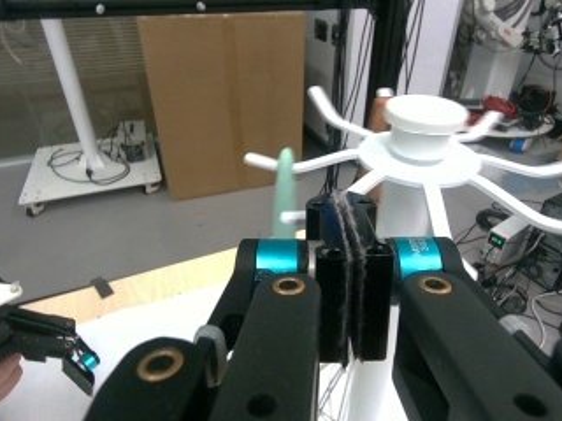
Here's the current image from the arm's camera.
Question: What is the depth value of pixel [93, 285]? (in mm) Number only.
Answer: 684

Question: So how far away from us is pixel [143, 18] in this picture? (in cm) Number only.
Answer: 153.1

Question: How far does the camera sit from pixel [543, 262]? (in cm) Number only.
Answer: 145.8

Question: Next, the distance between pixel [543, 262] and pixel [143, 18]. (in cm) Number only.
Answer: 186.1

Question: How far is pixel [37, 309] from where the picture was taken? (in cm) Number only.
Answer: 63.9

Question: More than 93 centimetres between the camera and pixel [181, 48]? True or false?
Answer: True

